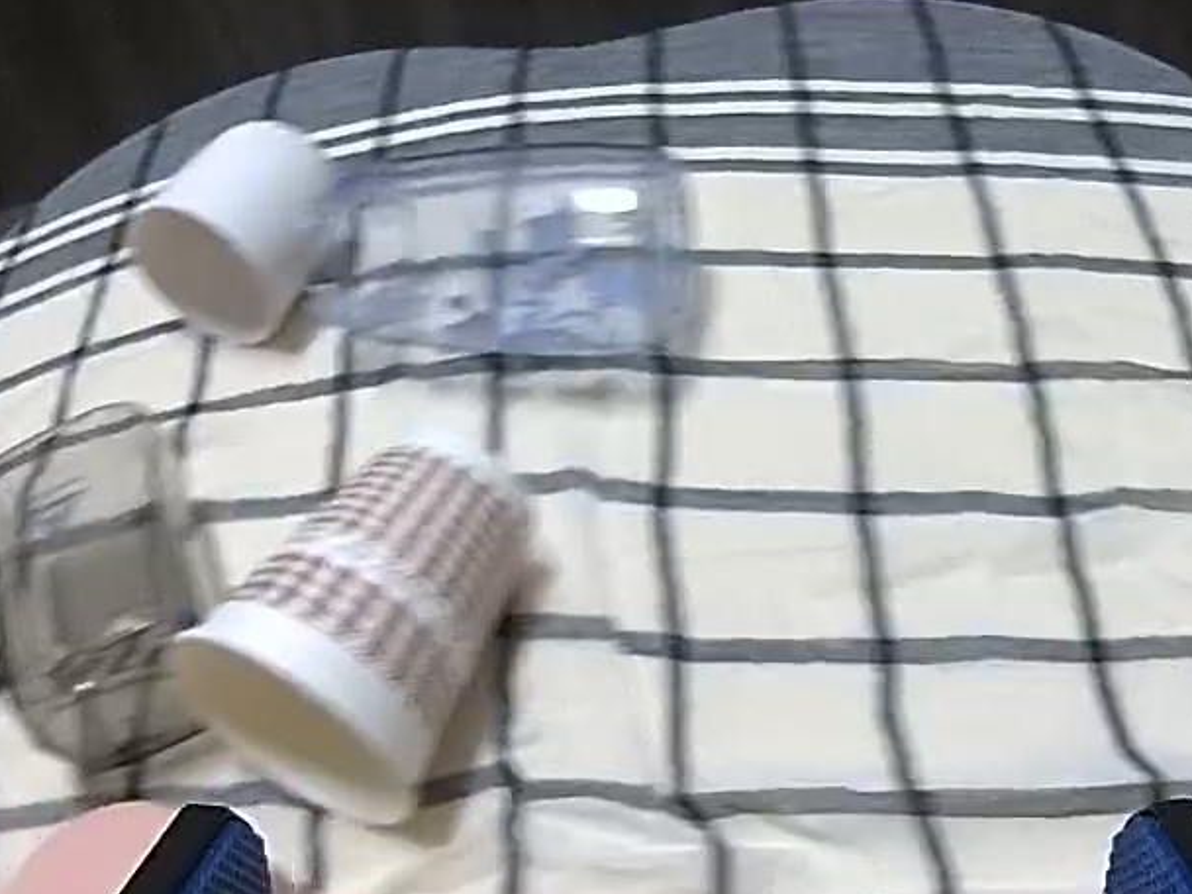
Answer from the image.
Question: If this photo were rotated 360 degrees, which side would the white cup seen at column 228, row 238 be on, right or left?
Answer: Left

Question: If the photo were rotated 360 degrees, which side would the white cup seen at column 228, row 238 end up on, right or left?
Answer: Left

